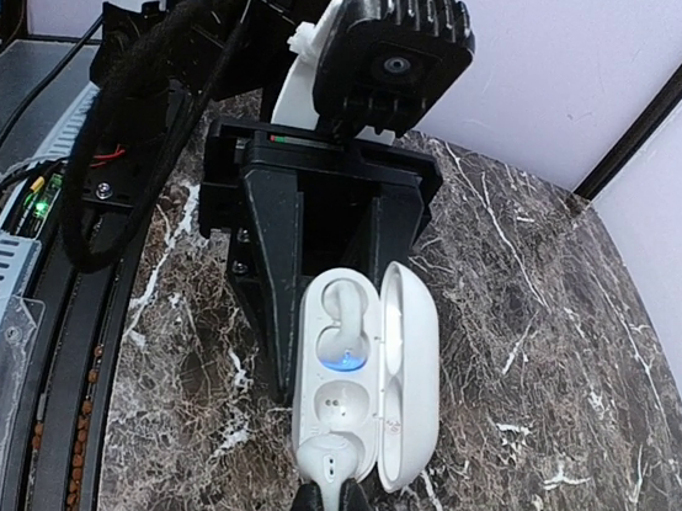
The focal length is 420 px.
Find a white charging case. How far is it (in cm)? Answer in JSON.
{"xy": [381, 405], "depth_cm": 11.6}
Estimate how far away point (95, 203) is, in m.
0.304
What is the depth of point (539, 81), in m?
0.550
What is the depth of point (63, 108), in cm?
35.6
